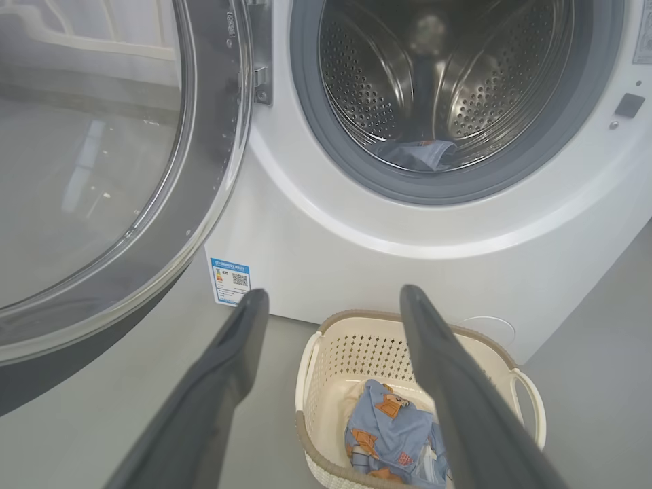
What distance is point (236,274) from the camera at? Roughly is fine. Don't use digits. -> fifty-seven centimetres
From the camera, how far is point (538,98)? Roughly is fine. Don't use digits. -> thirty-seven centimetres
Work out how far point (341,447) is from point (166,276). Roughly is fine. Don't use digits. -> forty centimetres
What is the distance between the camera and point (61,437)? Roughly is fine. Don't use digits. -> forty-six centimetres
Give me the range from the camera to point (21,470). Roughly is fine. Don't use digits. -> forty-three centimetres
